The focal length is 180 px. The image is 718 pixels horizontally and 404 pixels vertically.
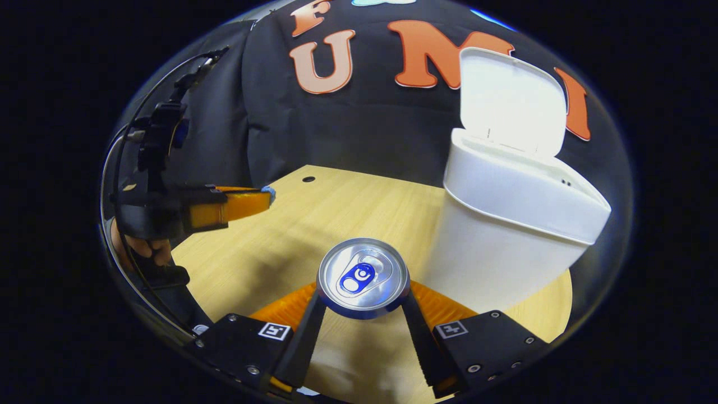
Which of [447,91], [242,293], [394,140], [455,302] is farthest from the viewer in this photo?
[394,140]

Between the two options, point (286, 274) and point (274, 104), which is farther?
point (274, 104)

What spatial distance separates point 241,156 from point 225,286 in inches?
25.55

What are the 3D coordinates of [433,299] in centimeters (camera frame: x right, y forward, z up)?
(5.1, 10.1, -7.3)

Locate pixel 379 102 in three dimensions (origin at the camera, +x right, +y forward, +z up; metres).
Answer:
(0.052, 0.414, 0.325)

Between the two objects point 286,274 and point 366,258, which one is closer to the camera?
point 366,258

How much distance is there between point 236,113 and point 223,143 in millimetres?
166

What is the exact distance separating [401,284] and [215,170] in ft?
3.081

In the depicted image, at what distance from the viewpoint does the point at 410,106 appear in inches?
15.70

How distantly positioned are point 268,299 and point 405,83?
60.3 cm

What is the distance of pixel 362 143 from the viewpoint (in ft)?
1.727

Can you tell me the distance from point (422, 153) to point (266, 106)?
1.975 feet

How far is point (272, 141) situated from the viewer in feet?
2.016

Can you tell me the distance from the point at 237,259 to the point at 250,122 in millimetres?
610

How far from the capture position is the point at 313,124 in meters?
0.540

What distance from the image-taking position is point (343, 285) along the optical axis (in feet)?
0.359

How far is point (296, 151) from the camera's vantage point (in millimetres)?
634

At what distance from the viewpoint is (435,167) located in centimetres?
49.9

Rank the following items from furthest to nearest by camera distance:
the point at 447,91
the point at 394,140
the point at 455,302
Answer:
the point at 394,140, the point at 447,91, the point at 455,302

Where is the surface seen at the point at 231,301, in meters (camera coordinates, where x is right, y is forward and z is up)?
(-0.228, 0.211, -0.191)

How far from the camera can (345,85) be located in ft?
1.287

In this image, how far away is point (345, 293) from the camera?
0.348 feet

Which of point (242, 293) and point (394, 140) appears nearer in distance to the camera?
point (242, 293)
